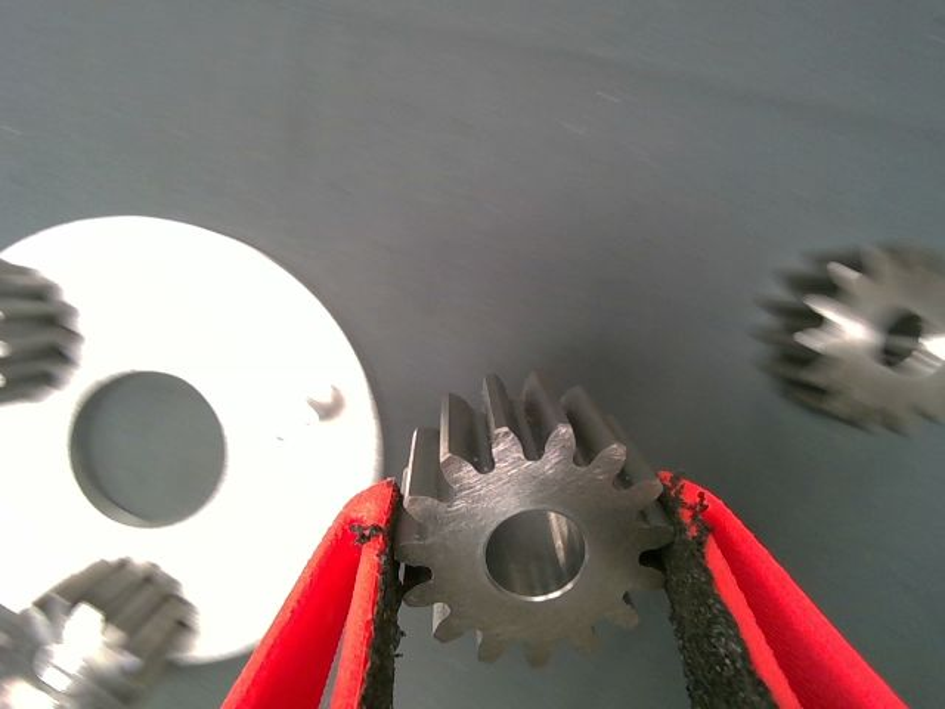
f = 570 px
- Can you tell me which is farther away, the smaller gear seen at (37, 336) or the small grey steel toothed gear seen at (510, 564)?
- The smaller gear is further.
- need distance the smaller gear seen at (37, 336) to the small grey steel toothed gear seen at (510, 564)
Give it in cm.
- Close to 14.6 cm.
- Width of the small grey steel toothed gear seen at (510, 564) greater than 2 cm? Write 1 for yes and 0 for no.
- 1
